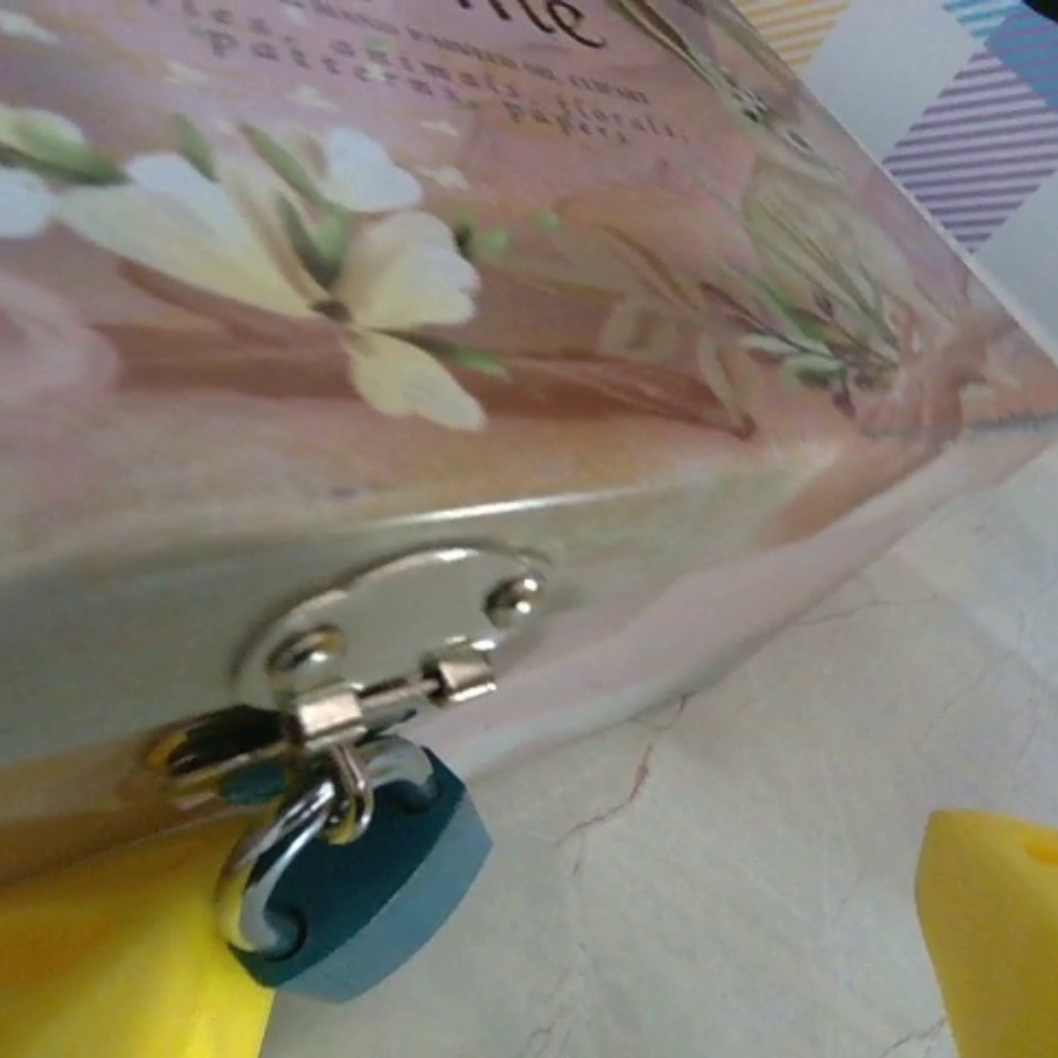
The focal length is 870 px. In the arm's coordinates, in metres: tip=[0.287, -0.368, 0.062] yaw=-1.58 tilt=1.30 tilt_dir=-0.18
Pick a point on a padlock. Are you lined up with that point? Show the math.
Padlock: at (364, 880)
Going straight down, the gripper lands at: (449, 974)
Offset right in the picture ~ -0.026 m
Offset up in the picture ~ -0.008 m (measured parallel to the ground, though from here the point appears above the landing spot)
Picture right, in the arm's axes = (cos(yaw), sin(yaw)) = (cos(-1.58), sin(-1.58)) = (-0.009, -1.000)
Picture up, in the arm's axes = (-sin(yaw), cos(yaw)) = (1.000, -0.009)
Move = offset right * picture right + offset up * picture up = -0.026 * (-0.009, -1.000) + (-0.008) * (1.000, -0.009) = (-0.008, 0.026) m
New position = tip + move = (0.287, -0.368) + (-0.008, 0.026) = (0.279, -0.342) m
Length of the move = sqrt((-0.008)**2 + 0.026**2) = 0.027 m
Lined up (within 0.02 m)? 0.027 >= 0.02, so no
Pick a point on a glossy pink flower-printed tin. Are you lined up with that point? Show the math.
Glossy pink flower-printed tin: at (459, 331)
Going straight down, the gripper lands at: (449, 974)
Offset right in the picture ~ -0.038 m
Offset up in the picture ~ 0.018 m
Picture right, in the arm's axes = (cos(yaw), sin(yaw)) = (cos(-1.58), sin(-1.58)) = (-0.009, -1.000)
Picture up, in the arm's axes = (-sin(yaw), cos(yaw)) = (1.000, -0.009)
Move = offset right * picture right + offset up * picture up = -0.038 * (-0.009, -1.000) + 0.018 * (1.000, -0.009) = (0.018, 0.038) m
New position = tip + move = (0.287, -0.368) + (0.018, 0.038) = (0.305, -0.330) m
Length of the move = sqrt(0.018**2 + 0.038**2) = 0.042 m
Lined up (within 0.02 m)? 0.042 >= 0.02, so no
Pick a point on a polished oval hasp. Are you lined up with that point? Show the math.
Polished oval hasp: at (402, 629)
Going straight down, the gripper lands at: (449, 974)
Offset right in the picture ~ -0.034 m
Offset up in the picture ~ -0.001 m
Picture right, in the arm's axes = (cos(yaw), sin(yaw)) = (cos(-1.58), sin(-1.58)) = (-0.009, -1.000)
Picture up, in the arm's axes = (-sin(yaw), cos(yaw)) = (1.000, -0.009)
Move = offset right * picture right + offset up * picture up = -0.034 * (-0.009, -1.000) + (-0.001) * (1.000, -0.009) = (-0.001, 0.034) m
New position = tip + move = (0.287, -0.368) + (-0.001, 0.034) = (0.286, -0.334) m
Length of the move = sqrt((-0.001)**2 + 0.034**2) = 0.034 m
Lined up (within 0.02 m)? 0.034 >= 0.02, so no
